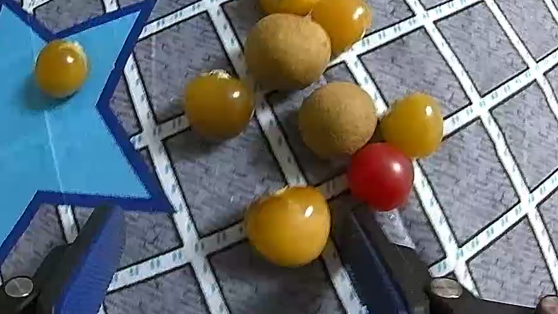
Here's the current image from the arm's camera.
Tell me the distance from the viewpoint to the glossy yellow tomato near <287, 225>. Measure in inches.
4.1
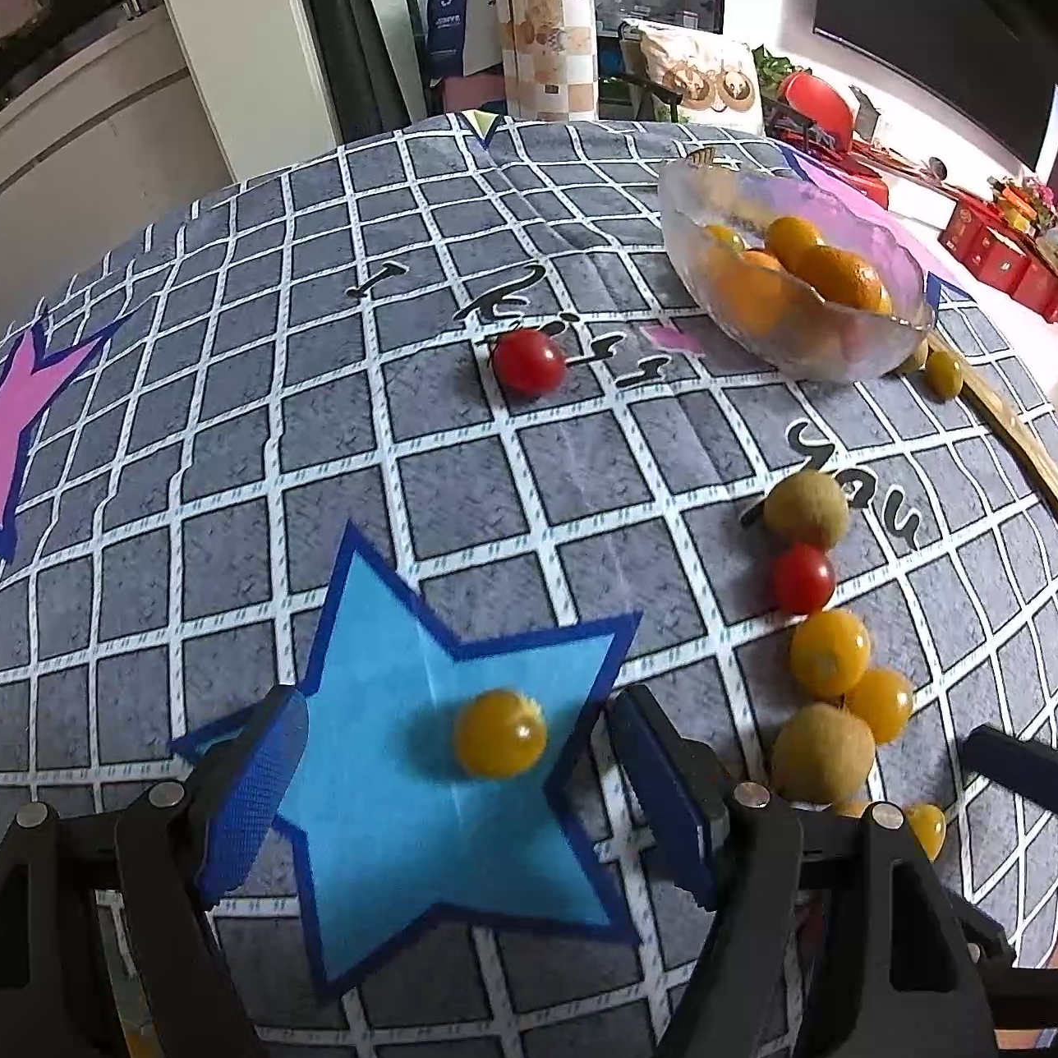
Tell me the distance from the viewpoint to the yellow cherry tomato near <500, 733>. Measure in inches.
4.1
